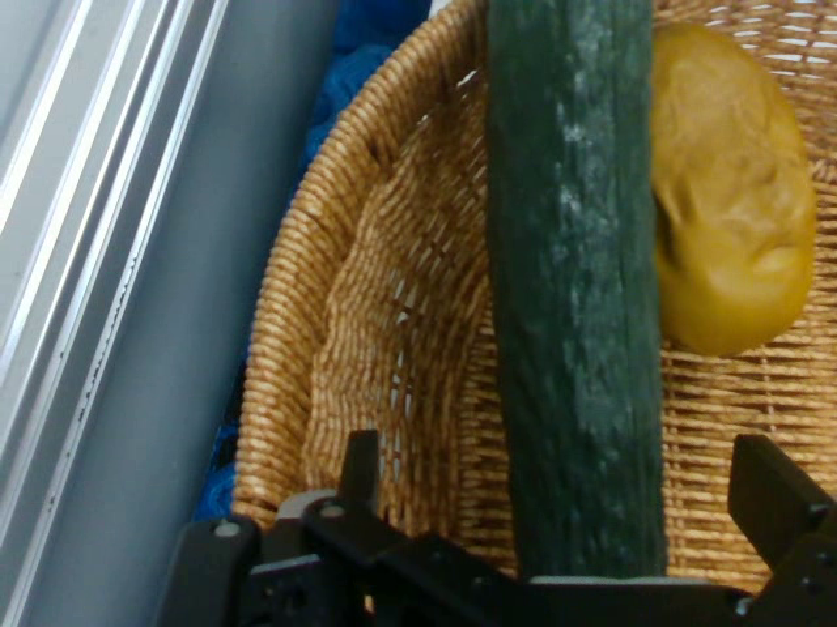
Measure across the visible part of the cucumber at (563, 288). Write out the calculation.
Physical size ≈ 3.6 cm
Edges: (493, 291), (657, 286)
Apparent size = √((657 − 493)² + (291 − 286)²) = 164 px
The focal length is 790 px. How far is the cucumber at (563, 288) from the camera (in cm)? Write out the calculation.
Depth = focal length × physical size / apparent size = 790 × 3.6 / 164 = 17.3 cm
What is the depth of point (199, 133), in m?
0.476
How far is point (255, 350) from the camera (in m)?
0.181
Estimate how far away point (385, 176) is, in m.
0.213
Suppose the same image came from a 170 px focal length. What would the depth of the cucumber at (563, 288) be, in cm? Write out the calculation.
Depth = focal length × physical size / apparent size = 170 × 3.6 / 164 = 3.7 cm
